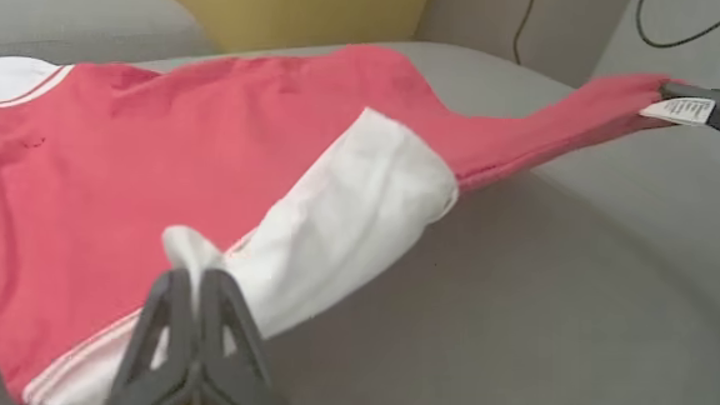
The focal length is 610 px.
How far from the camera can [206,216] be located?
0.292 metres

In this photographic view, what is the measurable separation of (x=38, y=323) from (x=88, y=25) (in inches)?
21.09

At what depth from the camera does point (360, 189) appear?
17.7 centimetres

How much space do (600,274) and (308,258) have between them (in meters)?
0.330

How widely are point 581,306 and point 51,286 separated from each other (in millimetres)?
305

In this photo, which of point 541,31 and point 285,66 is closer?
point 285,66

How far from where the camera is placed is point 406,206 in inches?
7.16

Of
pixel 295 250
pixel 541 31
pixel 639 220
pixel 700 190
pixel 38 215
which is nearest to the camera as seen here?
pixel 295 250

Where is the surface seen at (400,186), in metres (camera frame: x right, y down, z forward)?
(0.011, -0.004, 0.184)

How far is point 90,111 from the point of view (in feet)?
1.212

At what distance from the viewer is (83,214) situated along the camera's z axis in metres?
0.282

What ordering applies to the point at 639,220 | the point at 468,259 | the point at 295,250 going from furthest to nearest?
the point at 639,220, the point at 468,259, the point at 295,250

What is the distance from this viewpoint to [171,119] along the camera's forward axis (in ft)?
1.256

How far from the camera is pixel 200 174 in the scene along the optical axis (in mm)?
334

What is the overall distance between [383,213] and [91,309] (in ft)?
0.423

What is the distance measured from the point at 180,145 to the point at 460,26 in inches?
27.86

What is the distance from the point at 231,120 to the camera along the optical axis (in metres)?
0.380

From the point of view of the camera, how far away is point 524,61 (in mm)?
945

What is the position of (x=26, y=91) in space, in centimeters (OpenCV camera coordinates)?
(-21.5, -7.5, 36.7)

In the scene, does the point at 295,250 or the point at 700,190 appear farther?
the point at 700,190

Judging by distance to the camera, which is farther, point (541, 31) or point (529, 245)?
point (541, 31)

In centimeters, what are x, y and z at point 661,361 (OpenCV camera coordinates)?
(16.9, 9.3, 39.9)

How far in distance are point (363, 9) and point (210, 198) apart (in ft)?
2.067
